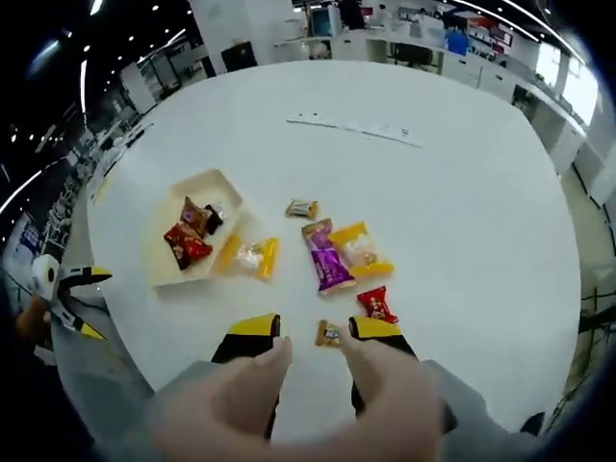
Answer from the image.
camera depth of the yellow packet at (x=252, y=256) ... 0.230 m
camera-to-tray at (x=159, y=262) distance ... 0.264 m
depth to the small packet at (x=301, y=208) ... 0.265 m
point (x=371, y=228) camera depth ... 0.245 m
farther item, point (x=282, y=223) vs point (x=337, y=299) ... point (x=282, y=223)
